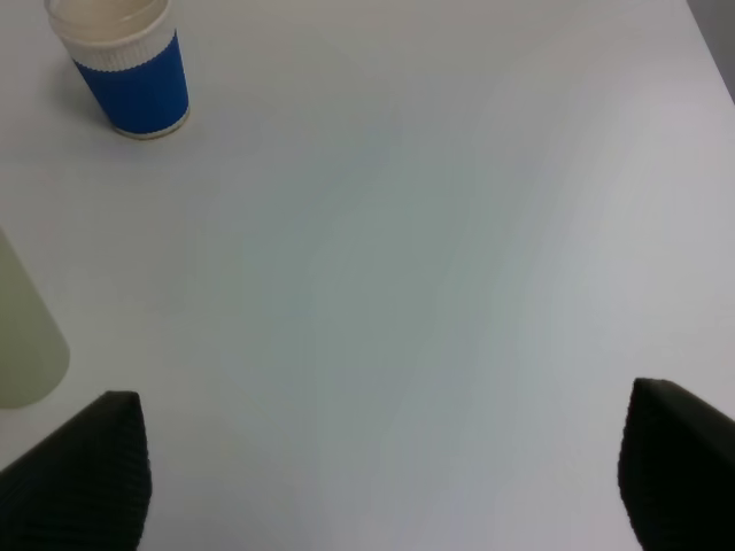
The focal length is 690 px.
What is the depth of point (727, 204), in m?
0.44
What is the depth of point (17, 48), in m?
0.56
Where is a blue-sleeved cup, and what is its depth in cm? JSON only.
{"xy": [121, 43], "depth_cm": 41.1}
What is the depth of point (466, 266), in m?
0.42
